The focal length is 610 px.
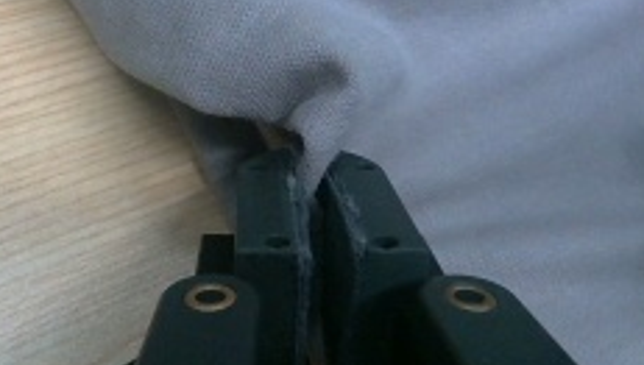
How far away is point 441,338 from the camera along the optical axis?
0.067 meters

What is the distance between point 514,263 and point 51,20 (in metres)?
0.105

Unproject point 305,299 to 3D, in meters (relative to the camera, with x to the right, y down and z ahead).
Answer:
(-0.002, 0.015, 0.080)

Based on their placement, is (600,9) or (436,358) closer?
(436,358)

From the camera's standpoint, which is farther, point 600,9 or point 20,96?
point 600,9

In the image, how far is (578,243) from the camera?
114mm

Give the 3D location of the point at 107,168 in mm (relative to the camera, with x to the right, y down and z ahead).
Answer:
(-42, -3, 113)

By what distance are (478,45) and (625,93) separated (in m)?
0.036

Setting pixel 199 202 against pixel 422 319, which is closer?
pixel 422 319

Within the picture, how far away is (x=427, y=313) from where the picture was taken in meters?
0.071

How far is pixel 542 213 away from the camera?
11.6cm

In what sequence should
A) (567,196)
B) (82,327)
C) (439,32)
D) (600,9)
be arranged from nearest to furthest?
(82,327) < (567,196) < (439,32) < (600,9)

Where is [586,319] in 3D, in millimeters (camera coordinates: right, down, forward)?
(43, 23, 105)

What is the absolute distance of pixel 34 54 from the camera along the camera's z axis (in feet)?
0.400

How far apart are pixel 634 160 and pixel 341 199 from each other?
7.6 centimetres

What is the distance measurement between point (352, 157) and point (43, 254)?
0.057 metres

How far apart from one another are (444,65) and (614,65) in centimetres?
4.6

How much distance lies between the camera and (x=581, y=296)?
107 mm

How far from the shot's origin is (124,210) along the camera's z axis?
11.0 cm

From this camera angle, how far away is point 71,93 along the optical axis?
0.120 m

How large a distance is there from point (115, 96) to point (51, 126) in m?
0.014

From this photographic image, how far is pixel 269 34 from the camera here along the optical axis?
0.107 m

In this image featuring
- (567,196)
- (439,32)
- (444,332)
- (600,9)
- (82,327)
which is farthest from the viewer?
(600,9)
